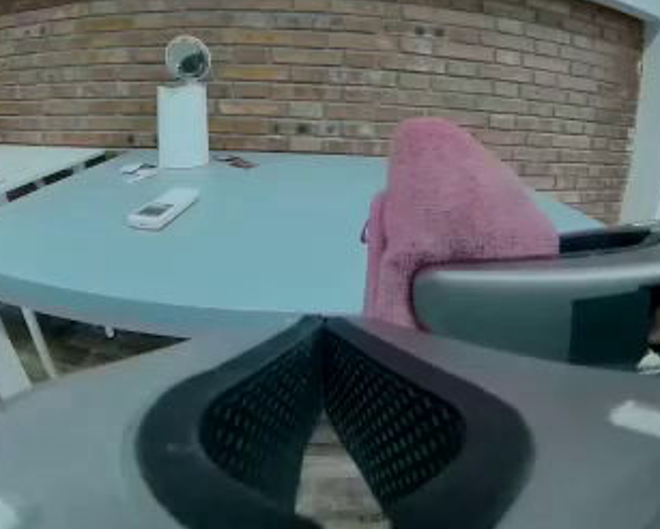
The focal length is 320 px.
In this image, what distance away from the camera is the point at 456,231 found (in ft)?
0.39

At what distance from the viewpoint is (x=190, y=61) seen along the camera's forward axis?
0.73 m

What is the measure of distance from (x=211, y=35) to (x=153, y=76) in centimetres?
24.5

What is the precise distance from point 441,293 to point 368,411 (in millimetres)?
46

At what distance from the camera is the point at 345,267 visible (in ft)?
1.34

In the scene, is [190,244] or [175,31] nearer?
[190,244]

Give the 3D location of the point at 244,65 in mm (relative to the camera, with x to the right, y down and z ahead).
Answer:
(-277, -617, 870)

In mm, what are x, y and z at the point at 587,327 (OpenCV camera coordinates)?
(73, 23, 84)

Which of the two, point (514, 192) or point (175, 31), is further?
point (175, 31)

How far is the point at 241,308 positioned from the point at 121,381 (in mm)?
259

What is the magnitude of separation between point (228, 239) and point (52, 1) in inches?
47.93

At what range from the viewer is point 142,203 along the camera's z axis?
552mm

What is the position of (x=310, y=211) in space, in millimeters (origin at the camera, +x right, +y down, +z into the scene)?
(-34, -91, 568)

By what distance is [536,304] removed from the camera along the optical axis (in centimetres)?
9.1

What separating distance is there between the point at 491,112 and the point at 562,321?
1188 mm

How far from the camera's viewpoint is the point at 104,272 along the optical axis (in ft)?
1.15

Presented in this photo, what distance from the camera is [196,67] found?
74.8 cm

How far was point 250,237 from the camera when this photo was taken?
465 mm

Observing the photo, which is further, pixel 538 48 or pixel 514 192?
pixel 538 48

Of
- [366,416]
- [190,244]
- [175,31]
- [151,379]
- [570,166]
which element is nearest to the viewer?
[151,379]

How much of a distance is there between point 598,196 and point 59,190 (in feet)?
6.33

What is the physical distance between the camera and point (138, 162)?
0.81 metres

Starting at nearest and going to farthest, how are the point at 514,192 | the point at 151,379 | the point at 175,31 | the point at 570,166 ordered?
the point at 151,379, the point at 514,192, the point at 175,31, the point at 570,166
